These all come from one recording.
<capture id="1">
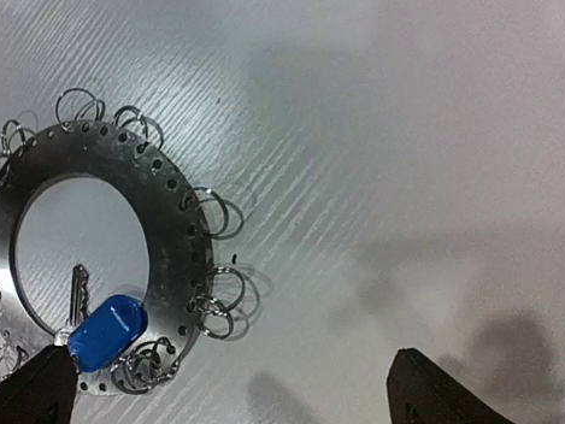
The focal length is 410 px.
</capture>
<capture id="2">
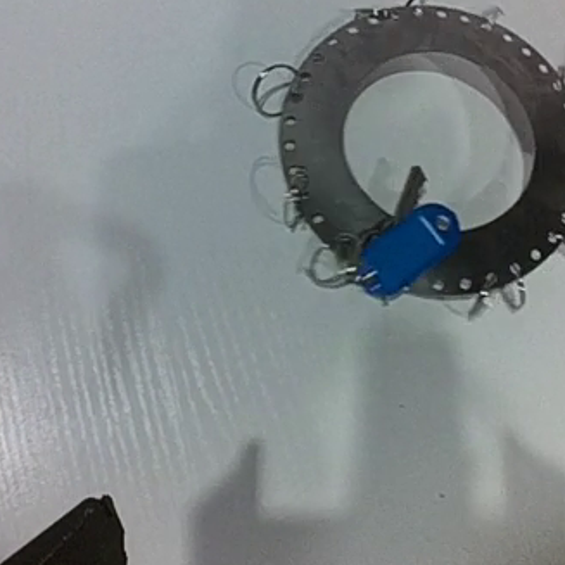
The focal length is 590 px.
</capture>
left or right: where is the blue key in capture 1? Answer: left
